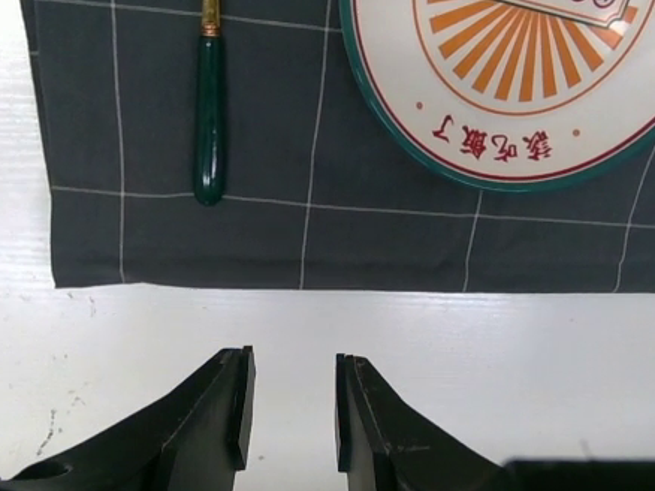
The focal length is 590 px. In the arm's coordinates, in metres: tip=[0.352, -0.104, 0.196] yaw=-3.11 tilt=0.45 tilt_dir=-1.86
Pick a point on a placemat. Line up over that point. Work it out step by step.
Placemat: at (329, 207)
Going straight down, the gripper lands at: (253, 178)
Gap right in the image ≈ 0.040 m
Gap up in the image ≈ -0.017 m
Image right, in the arm's axes = (cos(yaw), sin(yaw)) = (cos(-3.11), sin(-3.11)) = (-1.000, -0.032)
Image up, in the arm's axes = (-sin(yaw), cos(yaw)) = (0.032, -1.000)
Move = gap right × image right + gap up × image up = 0.040 × (-1.000, -0.032) + (-0.017) × (0.032, -1.000) = (-0.041, 0.016) m
Goal = tip + move = (0.352, -0.104) + (-0.041, 0.016) = (0.311, -0.088) m
Length of the move = √((-0.041)² + 0.016²) = 0.044 m
Lined up to begin with (within 0.02 m)? 0.044 ≥ 0.02, so no
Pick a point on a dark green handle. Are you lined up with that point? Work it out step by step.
Dark green handle: at (210, 139)
Going straight down, the gripper lands at: (253, 178)
Gap right in the image ≈ -0.021 m
Gap up in the image ≈ 0.022 m
Image right, in the arm's axes = (cos(yaw), sin(yaw)) = (cos(-3.11), sin(-3.11)) = (-1.000, -0.032)
Image up, in the arm's axes = (-sin(yaw), cos(yaw)) = (0.032, -1.000)
Move = gap right × image right + gap up × image up = -0.021 × (-1.000, -0.032) + 0.022 × (0.032, -1.000) = (0.022, -0.021) m
Goal = tip + move = (0.352, -0.104) + (0.022, -0.021) = (0.374, -0.125) m
Length of the move = √(0.022² + (-0.021)²) = 0.030 m
Lined up (within 0.02 m)? 0.030 ≥ 0.02, so no
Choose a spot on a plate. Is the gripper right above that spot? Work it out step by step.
Plate: at (521, 60)
Going straight down, the gripper lands at: (253, 178)
Gap right in the image ≈ 0.136 m
Gap up in the image ≈ 0.059 m
Image right, in the arm's axes = (cos(yaw), sin(yaw)) = (cos(-3.11), sin(-3.11)) = (-1.000, -0.032)
Image up, in the arm's axes = (-sin(yaw), cos(yaw)) = (0.032, -1.000)
Move = gap right × image right + gap up × image up = 0.136 × (-1.000, -0.032) + 0.059 × (0.032, -1.000) = (-0.134, -0.063) m
Goal = tip + move = (0.352, -0.104) + (-0.134, -0.063) = (0.218, -0.167) m
Length of the move = √((-0.134)² + (-0.063)²) = 0.148 m
Lined up (within 0.02 m)? 0.148 ≥ 0.02, so no
